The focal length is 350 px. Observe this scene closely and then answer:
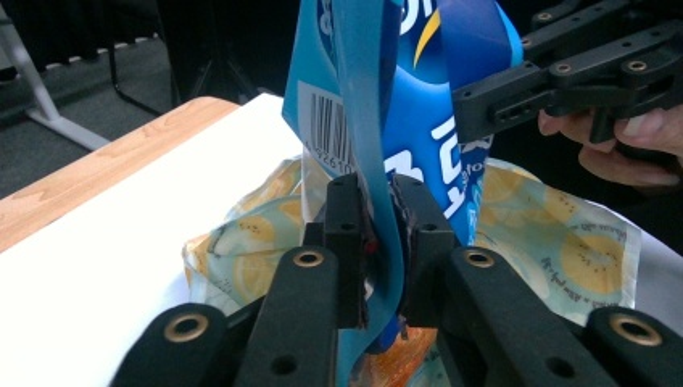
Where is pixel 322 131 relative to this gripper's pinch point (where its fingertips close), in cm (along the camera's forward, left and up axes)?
(2.4, 1.7, 3.2)

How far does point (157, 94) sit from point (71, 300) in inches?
67.53

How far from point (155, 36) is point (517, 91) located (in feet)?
8.579

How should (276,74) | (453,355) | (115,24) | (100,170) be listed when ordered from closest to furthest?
(453,355)
(100,170)
(276,74)
(115,24)

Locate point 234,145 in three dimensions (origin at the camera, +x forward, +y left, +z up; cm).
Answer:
(36.4, 11.2, 5.0)

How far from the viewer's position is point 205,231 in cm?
27.5

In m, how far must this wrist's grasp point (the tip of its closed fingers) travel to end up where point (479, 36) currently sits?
0.088

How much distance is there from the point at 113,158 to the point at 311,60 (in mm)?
329

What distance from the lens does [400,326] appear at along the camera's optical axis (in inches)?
3.80

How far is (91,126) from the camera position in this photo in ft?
4.742

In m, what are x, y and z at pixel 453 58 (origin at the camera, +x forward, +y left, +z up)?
(0.141, -0.045, 0.055)

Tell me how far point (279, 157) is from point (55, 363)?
0.230 meters

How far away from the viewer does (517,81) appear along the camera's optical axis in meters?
0.139

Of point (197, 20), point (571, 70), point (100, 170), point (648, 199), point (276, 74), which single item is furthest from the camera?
point (276, 74)

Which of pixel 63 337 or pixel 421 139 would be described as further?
pixel 63 337

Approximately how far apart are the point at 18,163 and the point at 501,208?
1.612 meters

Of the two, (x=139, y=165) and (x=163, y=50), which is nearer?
(x=139, y=165)

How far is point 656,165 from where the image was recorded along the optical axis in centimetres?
17.8

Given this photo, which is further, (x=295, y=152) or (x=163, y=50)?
(x=163, y=50)

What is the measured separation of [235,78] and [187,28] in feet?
0.759

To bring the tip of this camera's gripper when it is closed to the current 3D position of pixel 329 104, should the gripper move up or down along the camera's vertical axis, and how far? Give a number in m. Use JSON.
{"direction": "up", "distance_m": 0.039}

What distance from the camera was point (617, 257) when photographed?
20.9cm

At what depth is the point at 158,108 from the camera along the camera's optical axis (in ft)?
5.186

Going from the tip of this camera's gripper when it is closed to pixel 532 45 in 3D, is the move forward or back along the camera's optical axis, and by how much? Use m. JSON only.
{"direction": "forward", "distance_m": 0.039}

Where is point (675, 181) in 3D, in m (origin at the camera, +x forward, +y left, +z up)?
(0.177, -0.171, 0.006)

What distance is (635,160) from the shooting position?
0.183 meters

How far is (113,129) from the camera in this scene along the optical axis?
144.0cm
